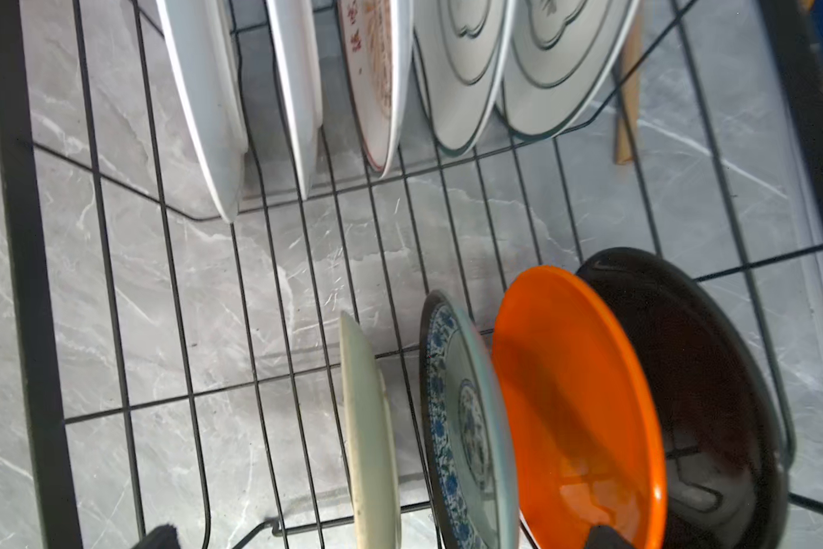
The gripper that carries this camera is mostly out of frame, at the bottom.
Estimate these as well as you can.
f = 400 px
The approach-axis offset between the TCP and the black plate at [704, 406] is 0.066 m.
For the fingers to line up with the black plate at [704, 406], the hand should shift 0.131 m to the right.
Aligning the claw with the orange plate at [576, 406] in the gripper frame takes 0.100 m to the right and 0.042 m down.
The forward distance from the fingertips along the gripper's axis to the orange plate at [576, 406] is 0.101 m.
